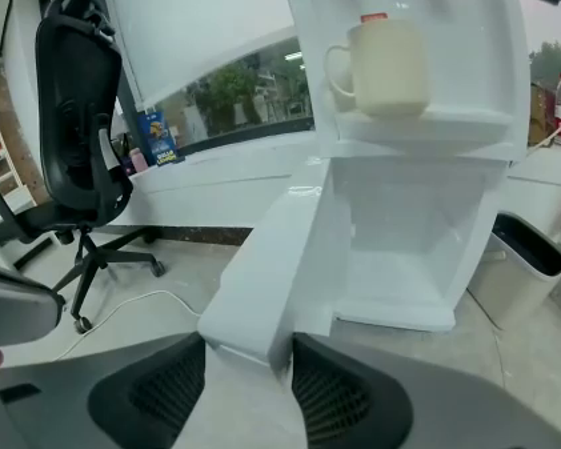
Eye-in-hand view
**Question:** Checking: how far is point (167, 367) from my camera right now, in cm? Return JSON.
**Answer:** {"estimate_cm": 5.5}

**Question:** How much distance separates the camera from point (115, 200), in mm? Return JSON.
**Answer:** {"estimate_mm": 601}

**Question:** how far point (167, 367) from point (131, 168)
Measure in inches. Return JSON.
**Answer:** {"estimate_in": 55.1}

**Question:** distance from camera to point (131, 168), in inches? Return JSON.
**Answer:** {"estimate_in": 41.1}

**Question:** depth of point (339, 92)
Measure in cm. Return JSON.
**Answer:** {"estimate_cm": 21.9}

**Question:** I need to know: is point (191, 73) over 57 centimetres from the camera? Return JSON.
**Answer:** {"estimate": true}

